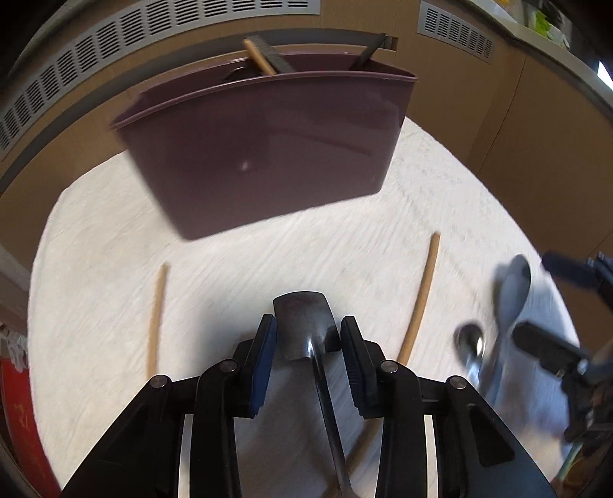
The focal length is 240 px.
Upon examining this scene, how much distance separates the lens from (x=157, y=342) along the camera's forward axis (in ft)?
0.402

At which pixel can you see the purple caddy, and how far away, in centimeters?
[268, 153], 12.6 centimeters

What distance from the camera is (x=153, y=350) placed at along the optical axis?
11.9 centimetres

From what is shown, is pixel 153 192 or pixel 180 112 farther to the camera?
pixel 153 192

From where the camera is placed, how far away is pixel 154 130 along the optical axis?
0.086 metres

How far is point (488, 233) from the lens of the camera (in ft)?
0.569

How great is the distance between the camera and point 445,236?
0.556 ft

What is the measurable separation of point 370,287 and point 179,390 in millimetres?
121

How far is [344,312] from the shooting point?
13.8cm

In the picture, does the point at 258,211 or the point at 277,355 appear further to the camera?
the point at 258,211

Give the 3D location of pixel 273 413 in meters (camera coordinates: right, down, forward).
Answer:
(-0.018, 0.083, 0.106)

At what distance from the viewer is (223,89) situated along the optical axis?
0.274ft

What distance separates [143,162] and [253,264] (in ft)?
0.315

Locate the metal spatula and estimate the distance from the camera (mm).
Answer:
[305,330], 116 mm

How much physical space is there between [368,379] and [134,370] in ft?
0.468

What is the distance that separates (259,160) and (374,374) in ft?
0.406

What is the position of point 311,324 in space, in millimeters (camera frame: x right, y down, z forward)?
(2, 34, 118)

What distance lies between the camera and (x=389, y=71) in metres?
0.124
